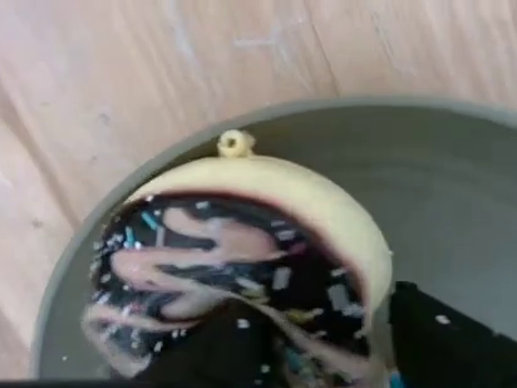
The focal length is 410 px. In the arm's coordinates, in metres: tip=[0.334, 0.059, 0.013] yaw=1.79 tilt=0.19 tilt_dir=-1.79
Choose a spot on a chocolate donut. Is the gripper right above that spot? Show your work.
Chocolate donut: pixel (254, 251)
Going straight down, the gripper lands at: (331, 296)
Error right in the image ≈ -0.015 m
Error up in the image ≈ 0.019 m
Image right, in the arm's axes = (cos(yaw), sin(yaw)) = (cos(1.79), sin(1.79)) = (-0.217, 0.976)
Image up, in the arm's axes = (-sin(yaw), cos(yaw)) = (-0.976, -0.217)
Move = error right * image right + error up * image up = -0.015 * (-0.217, 0.976) + 0.019 * (-0.976, -0.217) = (-0.015, -0.019) m
Goal = tip + move = (0.334, 0.059) + (-0.015, -0.019) = (0.319, 0.040) m
Length of the move = sqrt((-0.015)^2 + (-0.019)^2) = 0.024 m
Lined up (within 0.02 m)? 0.024 >= 0.02, so no
